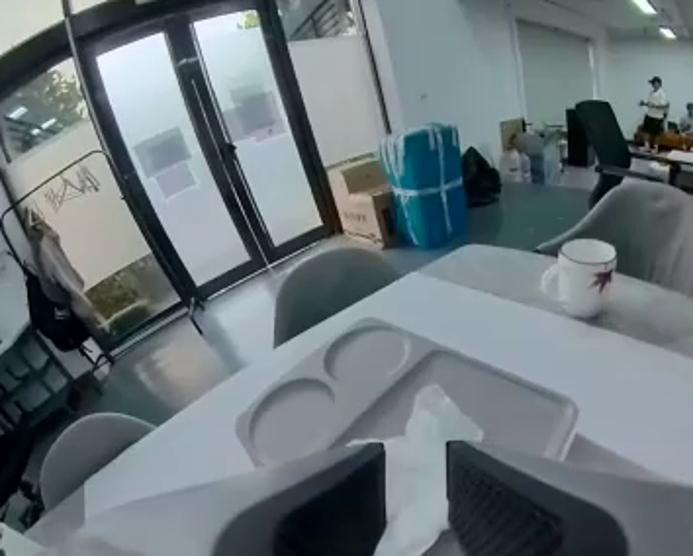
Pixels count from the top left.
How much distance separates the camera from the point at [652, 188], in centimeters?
48.3 centimeters.
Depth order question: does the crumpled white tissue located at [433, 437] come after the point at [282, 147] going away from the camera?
No.
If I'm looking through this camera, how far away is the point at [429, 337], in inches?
15.6 inches.
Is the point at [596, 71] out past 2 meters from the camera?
Yes.
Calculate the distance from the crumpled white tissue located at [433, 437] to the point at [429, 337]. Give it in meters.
0.218 meters.
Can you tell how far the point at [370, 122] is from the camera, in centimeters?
275.7 centimeters.
